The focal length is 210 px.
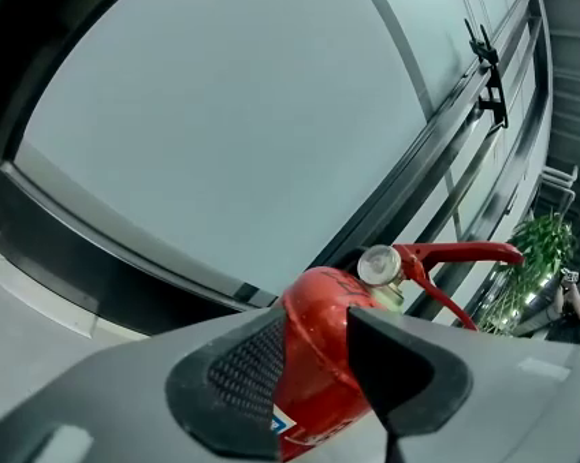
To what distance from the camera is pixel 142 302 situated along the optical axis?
344 millimetres

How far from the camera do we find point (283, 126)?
31.0 centimetres

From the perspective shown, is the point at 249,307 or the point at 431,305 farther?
the point at 431,305

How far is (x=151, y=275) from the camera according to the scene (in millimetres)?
326

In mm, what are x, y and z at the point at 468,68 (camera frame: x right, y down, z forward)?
(558, -516, 395)

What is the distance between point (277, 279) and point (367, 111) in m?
0.405

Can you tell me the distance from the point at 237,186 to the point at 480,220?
1.332m

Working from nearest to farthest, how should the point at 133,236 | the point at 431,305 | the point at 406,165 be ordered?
1. the point at 133,236
2. the point at 406,165
3. the point at 431,305

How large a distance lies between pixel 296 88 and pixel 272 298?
0.440 m

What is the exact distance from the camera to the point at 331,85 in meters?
0.301

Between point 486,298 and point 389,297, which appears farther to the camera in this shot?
point 486,298

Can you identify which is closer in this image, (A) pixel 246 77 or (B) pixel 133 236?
(A) pixel 246 77

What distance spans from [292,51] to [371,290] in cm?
34.6

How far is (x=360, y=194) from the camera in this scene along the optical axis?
0.441 metres

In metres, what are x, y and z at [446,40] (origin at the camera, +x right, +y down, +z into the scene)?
(0.410, -0.515, 0.323)

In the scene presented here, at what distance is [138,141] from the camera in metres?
0.242

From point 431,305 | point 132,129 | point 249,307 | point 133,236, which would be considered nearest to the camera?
point 132,129

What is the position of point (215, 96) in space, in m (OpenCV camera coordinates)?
(-0.110, -0.188, 0.251)

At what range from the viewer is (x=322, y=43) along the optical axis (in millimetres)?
257

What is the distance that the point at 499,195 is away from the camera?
88.1 cm

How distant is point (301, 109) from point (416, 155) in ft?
0.887

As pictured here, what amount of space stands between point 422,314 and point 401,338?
116.5 centimetres

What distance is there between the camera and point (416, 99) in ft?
1.240
